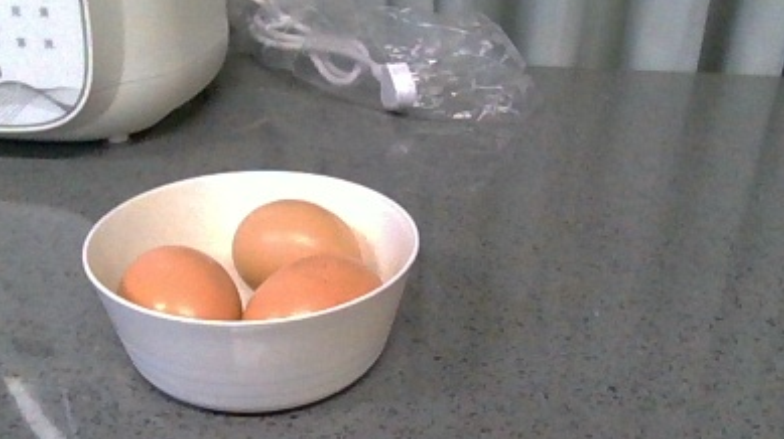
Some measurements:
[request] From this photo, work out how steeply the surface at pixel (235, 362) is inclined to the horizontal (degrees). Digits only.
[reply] 74
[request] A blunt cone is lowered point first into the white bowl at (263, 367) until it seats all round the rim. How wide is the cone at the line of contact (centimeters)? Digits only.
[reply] 11.2
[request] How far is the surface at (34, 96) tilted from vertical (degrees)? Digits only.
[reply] 1
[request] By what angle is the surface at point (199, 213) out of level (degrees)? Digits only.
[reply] 65
